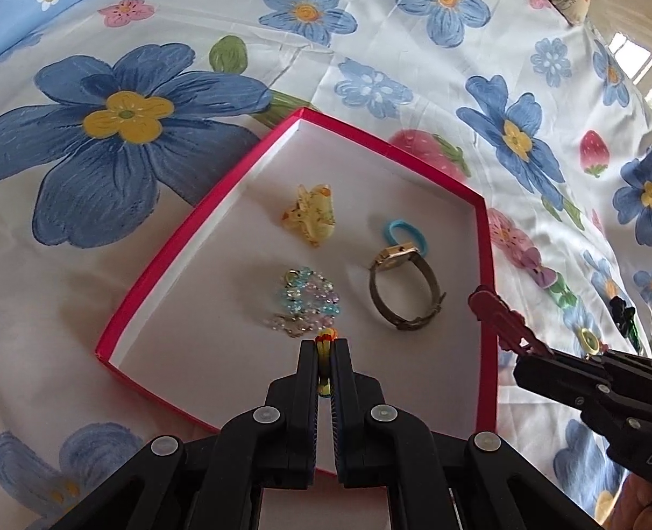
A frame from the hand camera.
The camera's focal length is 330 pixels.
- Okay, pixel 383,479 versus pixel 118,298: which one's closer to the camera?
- pixel 383,479
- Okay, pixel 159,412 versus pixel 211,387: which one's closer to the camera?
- pixel 159,412
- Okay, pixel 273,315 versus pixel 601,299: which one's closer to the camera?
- pixel 273,315
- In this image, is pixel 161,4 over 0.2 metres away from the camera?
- yep
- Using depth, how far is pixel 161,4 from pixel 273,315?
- around 0.480 metres
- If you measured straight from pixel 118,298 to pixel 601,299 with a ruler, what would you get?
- around 0.576 metres
